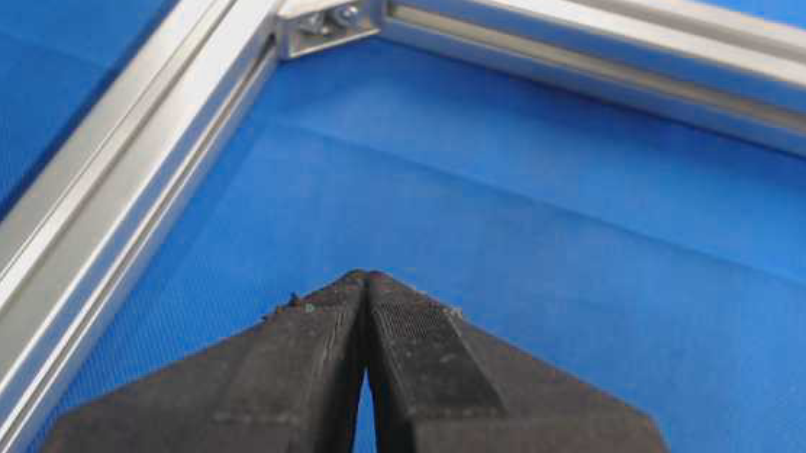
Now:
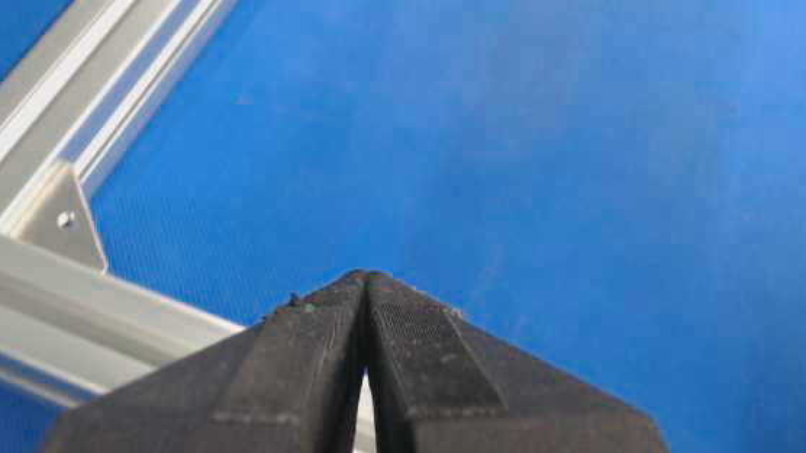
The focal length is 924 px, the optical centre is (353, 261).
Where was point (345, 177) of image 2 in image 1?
out of view
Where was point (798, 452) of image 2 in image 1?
out of view
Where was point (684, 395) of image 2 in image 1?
out of view
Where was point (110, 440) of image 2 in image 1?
on the gripper
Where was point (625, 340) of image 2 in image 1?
out of view
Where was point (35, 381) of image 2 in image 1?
out of view
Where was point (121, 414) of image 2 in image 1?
on the gripper
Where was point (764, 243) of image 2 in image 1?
out of view
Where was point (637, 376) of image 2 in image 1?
out of view
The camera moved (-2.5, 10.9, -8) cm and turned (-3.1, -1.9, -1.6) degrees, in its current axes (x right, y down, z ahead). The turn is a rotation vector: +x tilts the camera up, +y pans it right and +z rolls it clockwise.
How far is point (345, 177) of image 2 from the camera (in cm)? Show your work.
Match in image 1: out of view, so can't triangulate
Estimated depth ≈ 27.9 cm
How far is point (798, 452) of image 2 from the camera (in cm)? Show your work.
Match in image 1: out of view, so can't triangulate
Estimated depth ≈ 23.5 cm
